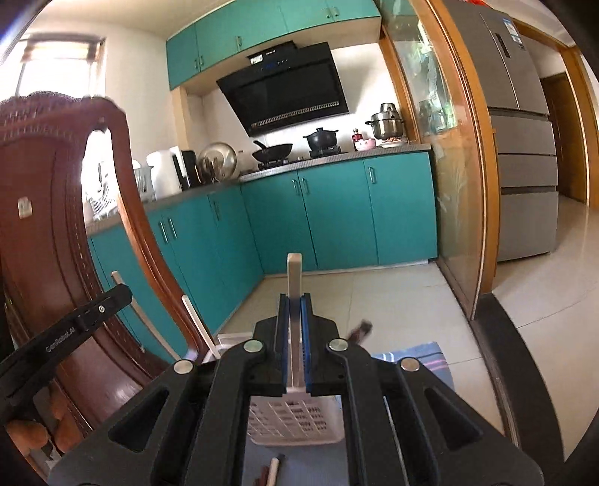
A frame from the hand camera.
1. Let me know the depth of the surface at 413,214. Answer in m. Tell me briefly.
In camera coordinates, the surface at 413,214 has a depth of 1.286 m.
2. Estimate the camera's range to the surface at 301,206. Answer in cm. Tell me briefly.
In this image, the depth of the surface at 301,206 is roughly 147.6 cm.
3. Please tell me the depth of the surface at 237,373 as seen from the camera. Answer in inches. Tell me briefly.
The surface at 237,373 appears at a camera distance of 2.5 in.
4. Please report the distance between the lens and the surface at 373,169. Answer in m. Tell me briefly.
The surface at 373,169 has a depth from the camera of 1.264 m.
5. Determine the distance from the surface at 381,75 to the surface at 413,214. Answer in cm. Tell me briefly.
The 3D distance between the surface at 381,75 and the surface at 413,214 comes to 120.1 cm.
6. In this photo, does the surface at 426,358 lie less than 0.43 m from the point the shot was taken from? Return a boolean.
True
